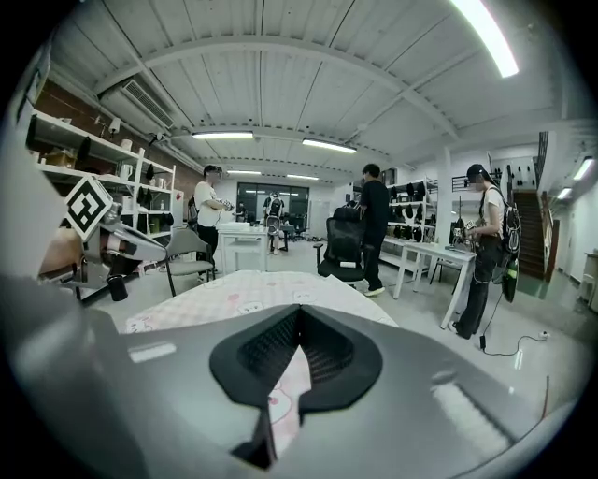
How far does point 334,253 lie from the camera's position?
5.870 ft

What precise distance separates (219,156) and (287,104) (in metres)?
3.27

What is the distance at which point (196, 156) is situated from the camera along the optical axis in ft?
12.21

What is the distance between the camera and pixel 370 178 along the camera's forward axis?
68.80 inches

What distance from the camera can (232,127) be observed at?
2382 millimetres

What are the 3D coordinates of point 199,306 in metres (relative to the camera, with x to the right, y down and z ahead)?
(-0.283, 0.200, 0.322)

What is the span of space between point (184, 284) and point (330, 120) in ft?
12.32

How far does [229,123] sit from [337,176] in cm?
402.8

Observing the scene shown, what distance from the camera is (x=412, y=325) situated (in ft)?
3.62

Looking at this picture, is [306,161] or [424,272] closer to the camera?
[424,272]

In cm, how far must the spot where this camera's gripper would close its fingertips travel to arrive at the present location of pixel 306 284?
45.3

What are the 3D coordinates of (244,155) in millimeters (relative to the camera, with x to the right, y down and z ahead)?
(-1797, -2548, 4010)

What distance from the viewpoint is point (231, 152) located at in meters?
3.74

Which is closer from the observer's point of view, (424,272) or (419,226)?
(419,226)

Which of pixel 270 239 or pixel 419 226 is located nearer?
pixel 419 226

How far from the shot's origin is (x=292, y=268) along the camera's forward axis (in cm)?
275.6

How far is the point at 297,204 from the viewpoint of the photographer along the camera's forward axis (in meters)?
5.60

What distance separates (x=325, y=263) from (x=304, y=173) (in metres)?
4.21

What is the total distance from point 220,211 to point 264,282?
1728 millimetres

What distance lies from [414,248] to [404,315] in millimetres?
780

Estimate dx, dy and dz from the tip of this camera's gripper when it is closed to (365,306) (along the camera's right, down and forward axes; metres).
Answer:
(0.215, 0.174, 0.292)

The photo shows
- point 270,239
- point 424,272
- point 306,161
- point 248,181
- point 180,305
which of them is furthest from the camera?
point 248,181

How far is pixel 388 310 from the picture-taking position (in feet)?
4.61

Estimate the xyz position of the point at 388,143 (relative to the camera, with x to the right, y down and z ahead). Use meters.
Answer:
(2.060, -2.150, 2.656)

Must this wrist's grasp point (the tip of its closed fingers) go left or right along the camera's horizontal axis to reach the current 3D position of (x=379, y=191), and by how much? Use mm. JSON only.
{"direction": "right", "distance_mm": 1016}

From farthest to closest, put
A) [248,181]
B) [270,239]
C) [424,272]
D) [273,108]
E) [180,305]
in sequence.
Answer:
[248,181], [270,239], [424,272], [273,108], [180,305]

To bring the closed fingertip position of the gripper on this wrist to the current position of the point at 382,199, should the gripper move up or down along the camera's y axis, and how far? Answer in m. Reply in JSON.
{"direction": "up", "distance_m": 0.503}
